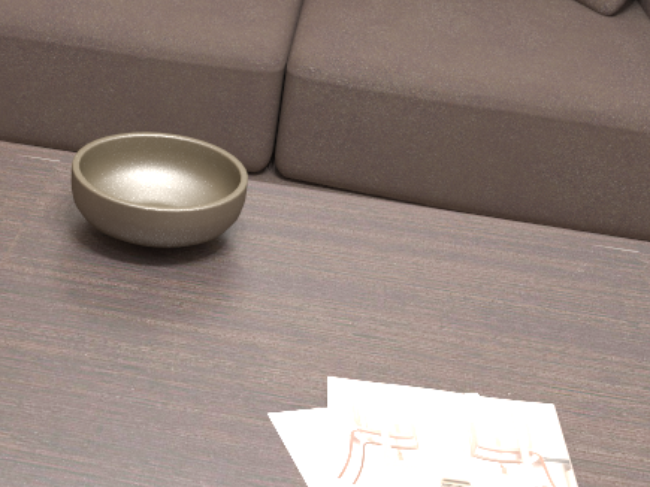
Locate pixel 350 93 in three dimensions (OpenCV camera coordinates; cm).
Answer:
(4, -26, 233)

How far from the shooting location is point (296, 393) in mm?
1393

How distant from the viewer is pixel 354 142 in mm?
2368

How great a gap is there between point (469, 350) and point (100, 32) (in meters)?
1.08

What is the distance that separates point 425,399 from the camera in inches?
55.4

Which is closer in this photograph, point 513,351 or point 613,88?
point 513,351

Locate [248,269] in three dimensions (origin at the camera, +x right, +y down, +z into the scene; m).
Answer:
(-0.09, 0.03, 1.61)

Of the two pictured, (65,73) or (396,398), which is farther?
(65,73)

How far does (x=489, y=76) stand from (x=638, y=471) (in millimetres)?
1097

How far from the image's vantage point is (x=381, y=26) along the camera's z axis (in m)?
2.47

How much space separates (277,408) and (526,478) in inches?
10.0

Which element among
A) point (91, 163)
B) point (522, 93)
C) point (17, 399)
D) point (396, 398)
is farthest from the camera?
point (522, 93)

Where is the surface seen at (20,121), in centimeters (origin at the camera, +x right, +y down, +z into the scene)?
(-56, -22, 239)

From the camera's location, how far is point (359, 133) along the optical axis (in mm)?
2358

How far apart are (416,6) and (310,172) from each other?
0.42 m

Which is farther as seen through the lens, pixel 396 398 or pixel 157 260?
pixel 157 260

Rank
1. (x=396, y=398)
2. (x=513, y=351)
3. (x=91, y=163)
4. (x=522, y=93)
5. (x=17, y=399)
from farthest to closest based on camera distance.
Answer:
(x=522, y=93) > (x=91, y=163) > (x=513, y=351) > (x=396, y=398) > (x=17, y=399)

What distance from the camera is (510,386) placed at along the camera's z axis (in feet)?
4.82

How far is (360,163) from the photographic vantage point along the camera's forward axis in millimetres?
2386

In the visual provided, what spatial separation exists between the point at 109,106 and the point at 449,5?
70cm

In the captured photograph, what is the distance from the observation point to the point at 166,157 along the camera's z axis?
1.73 metres

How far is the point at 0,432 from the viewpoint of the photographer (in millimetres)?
1258

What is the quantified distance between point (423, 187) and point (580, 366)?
2.99ft
